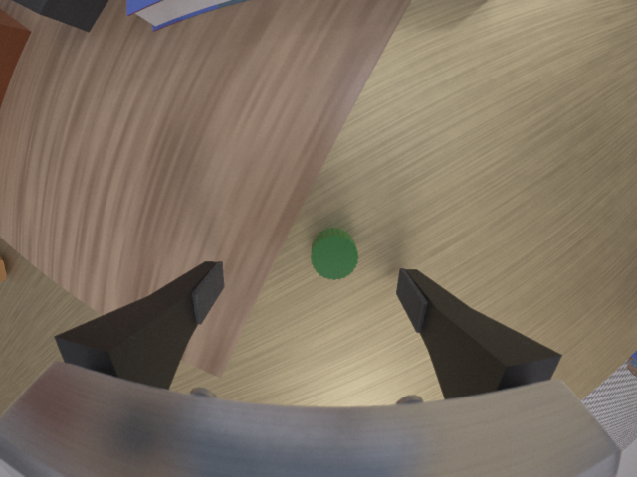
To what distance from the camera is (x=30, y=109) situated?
10.3 centimetres

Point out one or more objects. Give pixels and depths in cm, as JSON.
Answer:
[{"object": "cap", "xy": [333, 253], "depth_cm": 11.7}]

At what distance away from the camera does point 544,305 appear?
14.0cm

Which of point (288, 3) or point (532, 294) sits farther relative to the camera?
point (532, 294)

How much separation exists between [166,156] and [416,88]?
10.8cm

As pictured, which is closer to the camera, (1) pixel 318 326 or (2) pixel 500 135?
(2) pixel 500 135

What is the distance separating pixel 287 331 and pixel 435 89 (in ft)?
0.42

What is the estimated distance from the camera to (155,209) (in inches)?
4.79

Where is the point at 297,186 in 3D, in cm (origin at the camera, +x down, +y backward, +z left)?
(-2.1, -11.9, 0.9)

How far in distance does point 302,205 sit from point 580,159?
0.490 ft

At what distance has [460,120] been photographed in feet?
0.37

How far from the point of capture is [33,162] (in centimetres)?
11.2

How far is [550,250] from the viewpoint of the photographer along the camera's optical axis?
0.13 m

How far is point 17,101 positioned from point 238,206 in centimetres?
16.1

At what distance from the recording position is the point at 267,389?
0.505ft

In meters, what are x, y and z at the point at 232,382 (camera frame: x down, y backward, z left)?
(0.081, -0.153, 0.049)

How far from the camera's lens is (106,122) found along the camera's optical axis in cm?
10.9
